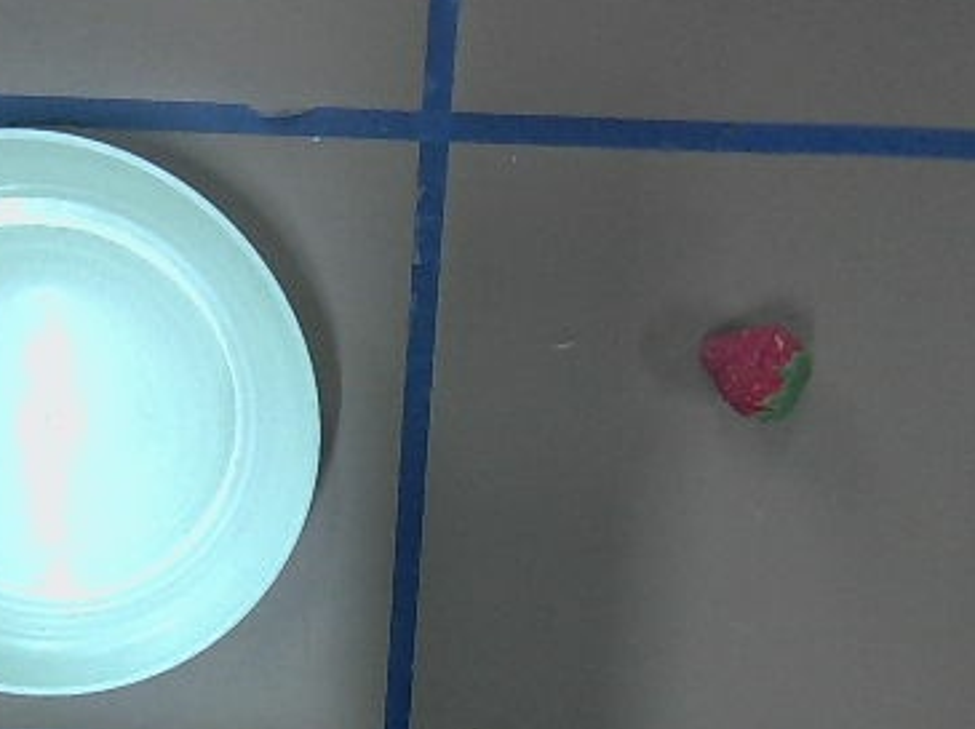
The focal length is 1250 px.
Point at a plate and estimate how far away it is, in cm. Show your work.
Pixel: (30, 401)
Edge pixels: (32, 132), (32, 692)
Size in the image = 692 − 132 = 560 px
Real size ≈ 19.7 cm
Depth = focal length × real size / size in the image = 1250 × 19.7 / 560 = 44.0 cm
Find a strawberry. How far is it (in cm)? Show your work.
Pixel: (762, 367)
Edge pixels: (709, 371), (808, 371)
Size in the image = 808 − 709 = 99 px
Real size ≈ 3.2 cm
Depth = focal length × real size / size in the image = 1250 × 3.2 / 99 = 40.4 cm
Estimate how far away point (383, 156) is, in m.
0.428
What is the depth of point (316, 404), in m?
0.430
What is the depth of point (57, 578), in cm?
46.2
